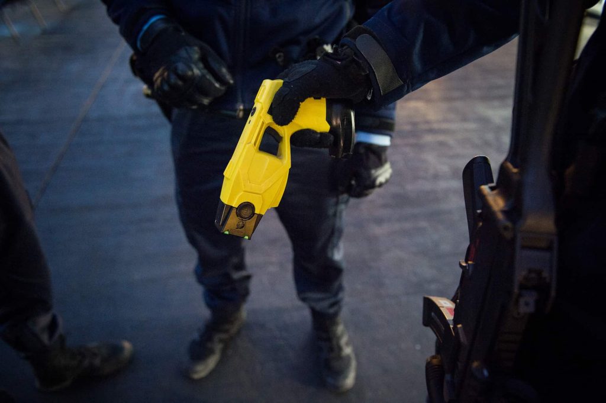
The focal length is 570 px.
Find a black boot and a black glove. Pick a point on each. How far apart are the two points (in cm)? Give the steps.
Black boot: pixel (77, 362), depth ~ 160.6 cm
Black glove: pixel (180, 67), depth ~ 118.2 cm
Offset across the image ~ 82.9 cm
Depth offset = 160.6 - 118.2 = 42.4 cm
Straight-line distance = sqrt(offset across the image**2 + depth offset**2) = sqrt(82.9**2 + 42.4**2) = 93.1 cm
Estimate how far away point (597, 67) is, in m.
0.815
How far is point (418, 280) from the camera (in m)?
1.963
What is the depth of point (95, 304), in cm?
191.6
